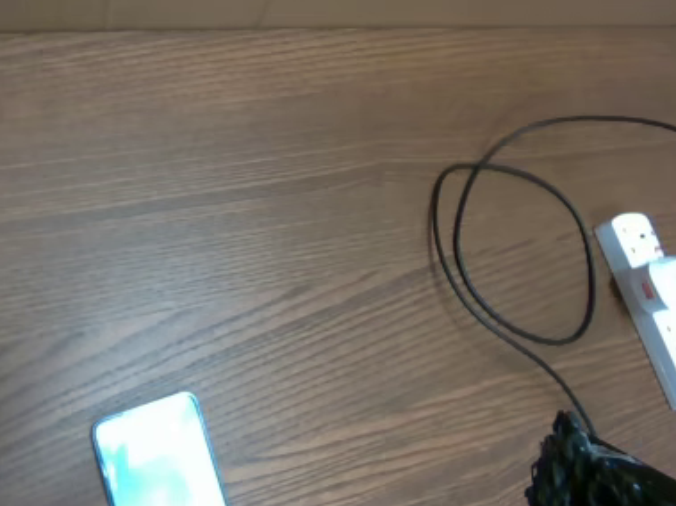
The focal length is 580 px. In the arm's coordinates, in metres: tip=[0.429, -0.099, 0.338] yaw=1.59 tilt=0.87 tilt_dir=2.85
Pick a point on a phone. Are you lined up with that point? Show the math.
Phone: at (150, 440)
Where the gripper would land if it went straight down: (99, 459)
Gap right in the picture ~ 0.033 m
Gap up in the picture ~ 0.012 m
Picture right, in the arm's axes = (cos(yaw), sin(yaw)) = (cos(1.59), sin(1.59)) = (-0.019, 1.000)
Picture up, in the arm's axes = (-sin(yaw), cos(yaw)) = (-1.000, -0.019)
Move = gap right * picture right + gap up * picture up = 0.033 * (-0.019, 1.000) + 0.012 * (-1.000, -0.019) = (-0.013, 0.033) m
Target = tip + move = (0.429, -0.099) + (-0.013, 0.033) = (0.416, -0.066) m
Length of the move = sqrt((-0.013)**2 + 0.033**2) = 0.035 m
Lined up (within 0.02 m)? 0.035 >= 0.02, so no
